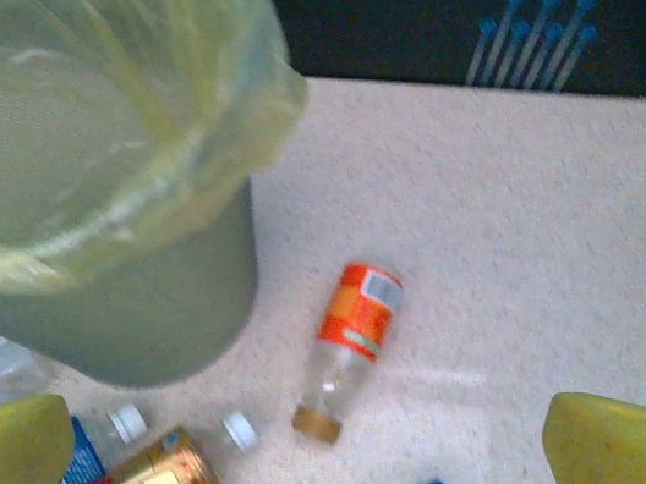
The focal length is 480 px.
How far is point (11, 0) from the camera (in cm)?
33.3
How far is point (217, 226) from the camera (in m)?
0.287
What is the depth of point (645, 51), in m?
0.547
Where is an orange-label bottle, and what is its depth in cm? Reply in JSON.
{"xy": [368, 291], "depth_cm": 41.0}
